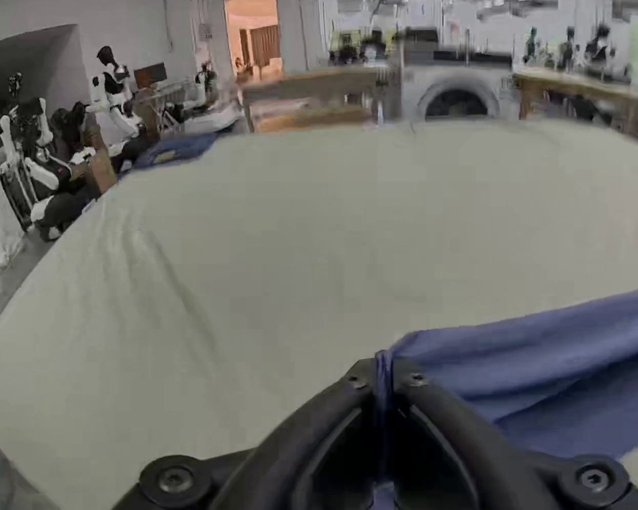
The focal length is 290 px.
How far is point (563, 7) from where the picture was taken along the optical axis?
9.646 feet

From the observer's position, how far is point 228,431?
8.92 inches

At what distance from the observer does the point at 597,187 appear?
0.415 m

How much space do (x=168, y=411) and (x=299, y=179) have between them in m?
0.488

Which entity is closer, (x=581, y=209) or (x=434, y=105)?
(x=581, y=209)

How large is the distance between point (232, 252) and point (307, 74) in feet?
3.890

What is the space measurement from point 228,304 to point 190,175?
1.724 ft

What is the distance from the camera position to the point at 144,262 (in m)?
0.444

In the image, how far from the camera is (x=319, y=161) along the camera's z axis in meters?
0.678

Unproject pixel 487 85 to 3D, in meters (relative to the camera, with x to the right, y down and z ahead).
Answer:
(0.794, -0.836, 1.098)

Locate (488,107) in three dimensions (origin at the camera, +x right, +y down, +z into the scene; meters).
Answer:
(0.838, -0.758, 1.180)

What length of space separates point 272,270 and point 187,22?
20.477 feet

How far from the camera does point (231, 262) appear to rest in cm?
41.3

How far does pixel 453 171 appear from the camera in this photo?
21.36 inches

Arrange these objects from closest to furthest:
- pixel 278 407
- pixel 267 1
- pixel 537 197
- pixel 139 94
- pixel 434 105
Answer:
pixel 278 407 → pixel 537 197 → pixel 434 105 → pixel 139 94 → pixel 267 1

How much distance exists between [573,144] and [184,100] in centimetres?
402.7

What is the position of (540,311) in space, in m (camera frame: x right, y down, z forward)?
(0.238, 0.068, 0.253)

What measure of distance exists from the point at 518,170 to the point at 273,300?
56.4 cm

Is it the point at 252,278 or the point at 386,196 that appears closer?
the point at 252,278

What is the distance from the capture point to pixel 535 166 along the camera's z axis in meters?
0.520

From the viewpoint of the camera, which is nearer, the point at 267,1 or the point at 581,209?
the point at 581,209

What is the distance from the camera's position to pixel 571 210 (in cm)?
37.7

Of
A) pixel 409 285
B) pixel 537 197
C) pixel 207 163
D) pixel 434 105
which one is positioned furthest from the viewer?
pixel 434 105
